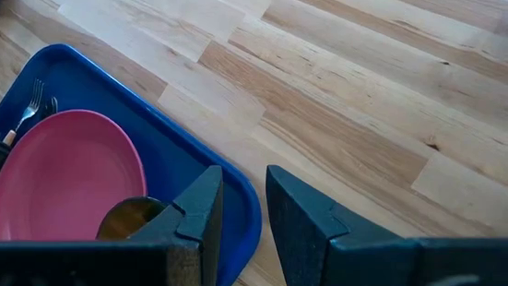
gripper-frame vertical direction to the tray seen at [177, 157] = down
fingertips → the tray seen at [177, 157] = 28.5 centimetres
